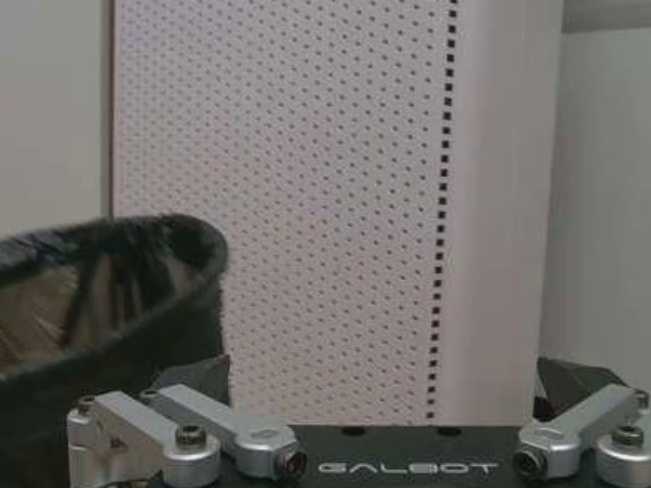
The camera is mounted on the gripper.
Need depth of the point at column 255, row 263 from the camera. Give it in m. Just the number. 0.741
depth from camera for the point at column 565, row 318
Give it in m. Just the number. 1.019
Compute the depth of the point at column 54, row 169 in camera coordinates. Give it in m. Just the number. 0.968
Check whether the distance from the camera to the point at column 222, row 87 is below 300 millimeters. nope
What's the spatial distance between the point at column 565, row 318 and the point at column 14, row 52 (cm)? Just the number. 94.9
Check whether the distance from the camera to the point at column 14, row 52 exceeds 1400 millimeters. nope
